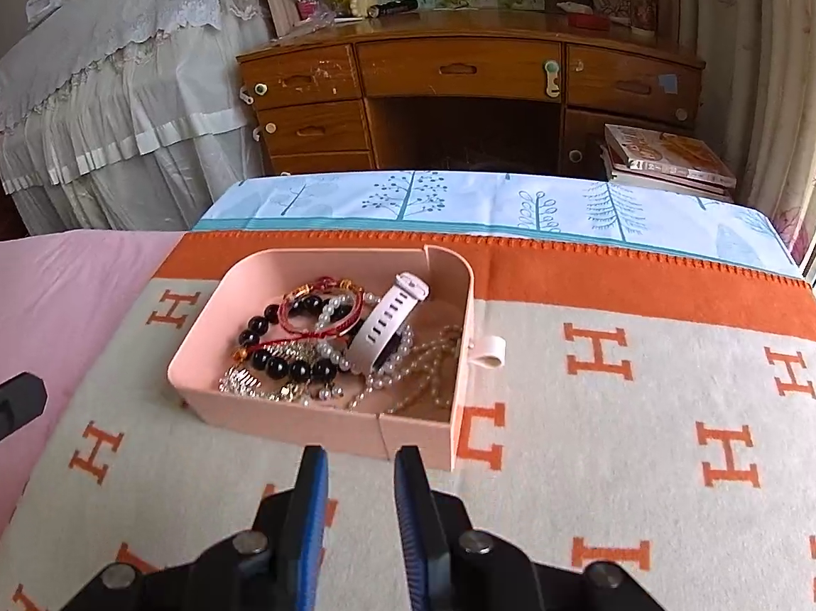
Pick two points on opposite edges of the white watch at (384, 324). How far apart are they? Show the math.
Real span ≈ 6.1 cm
Edge pixels: (356, 368), (416, 277)
Span in the image = √((416 - 356)² + (368 - 277)²) = 109 px
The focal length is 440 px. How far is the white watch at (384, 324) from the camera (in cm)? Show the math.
Distance from the camera = focal length × real span / span in the image = 440 × 6.1 / 109 = 24.6 cm
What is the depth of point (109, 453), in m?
0.274
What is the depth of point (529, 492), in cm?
20.8
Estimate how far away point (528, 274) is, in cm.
31.0
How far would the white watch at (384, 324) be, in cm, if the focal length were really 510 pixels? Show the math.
Distance from the camera = focal length × real span / span in the image = 510 × 6.1 / 109 = 28.5 cm
